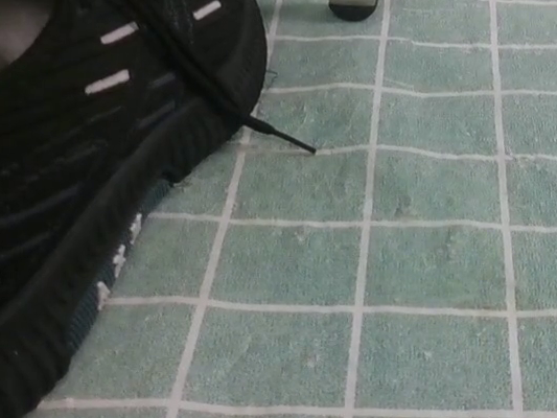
depth of pixel [161, 372]: 29.8 cm
lens-to-pixel [488, 289] distance: 30.8 cm
direct distance pixel [161, 372]–pixel [488, 289]: 10.7 cm
distance camera to pixel [35, 64]: 30.2 cm
pixel [69, 382] vs pixel [350, 9] nearer: Pixel [69, 382]
d(pixel [286, 280], pixel [234, 275]): 1.8 cm
dist pixel [69, 382] to pixel [35, 64]: 9.5 cm
